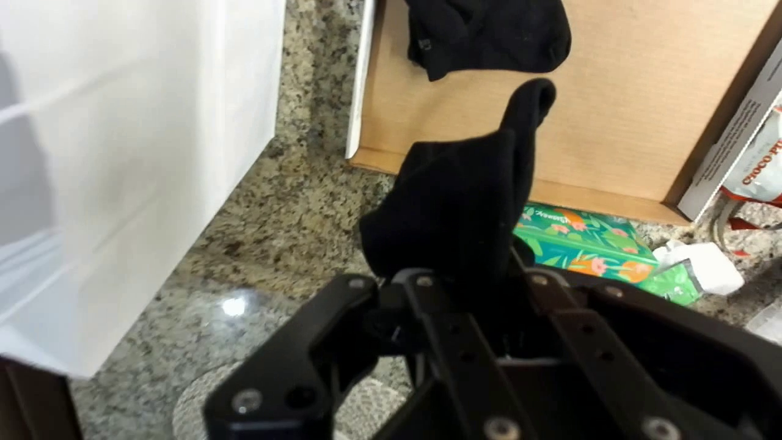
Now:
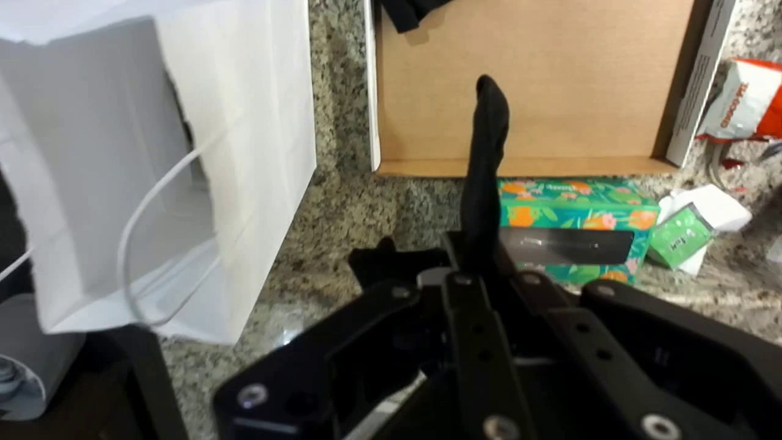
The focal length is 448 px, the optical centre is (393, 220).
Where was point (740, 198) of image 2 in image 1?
[737, 261]
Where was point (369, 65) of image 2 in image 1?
[360, 26]
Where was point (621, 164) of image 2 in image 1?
[627, 204]
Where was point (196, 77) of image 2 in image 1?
out of view
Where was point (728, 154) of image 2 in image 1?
[738, 213]
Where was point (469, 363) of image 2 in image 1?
on the gripper
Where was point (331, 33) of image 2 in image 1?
out of view
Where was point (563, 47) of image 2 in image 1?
[597, 55]
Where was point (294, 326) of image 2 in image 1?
[217, 318]
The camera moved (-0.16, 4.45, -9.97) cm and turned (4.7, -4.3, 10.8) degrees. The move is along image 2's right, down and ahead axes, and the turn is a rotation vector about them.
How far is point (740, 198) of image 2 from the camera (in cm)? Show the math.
Same point in image 1: (737, 261)
Lens distortion: small
Corrected for the turn = (737, 261) rotated by (-4.7, 4.3, -10.8) degrees = (801, 229)
Parallax in x = 801 - 740 = 61 px
Pixels from centre = 801 - 393 = 408 px
Depth = (focal length * move right - pixels from centre * move ahead) / parallax = (448 * (-0.16) - 408 * (-9.97)) / 61 = (-71.68 - (-4067.76)) / 61 = 3996.08 / 61 = 65.5 cm
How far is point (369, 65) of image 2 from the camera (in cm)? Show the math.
Same point in image 1: (360, 26)
Lens distortion: small
Corrected for the turn = (360, 26) rotated by (-4.7, 4.3, -10.8) degrees = (363, 75)
Parallax in y = 75 - 65 = 10 px
Pixels from centre = 75 - 220 = -145 px
Depth = (focal length * move down - pixels from centre * move ahead) / parallax = (448 * 4.45 - (-145) * (-9.97)) / 10 = (1993.6 - 1445.65) / 10 = 547.95 / 10 = 54.8 cm
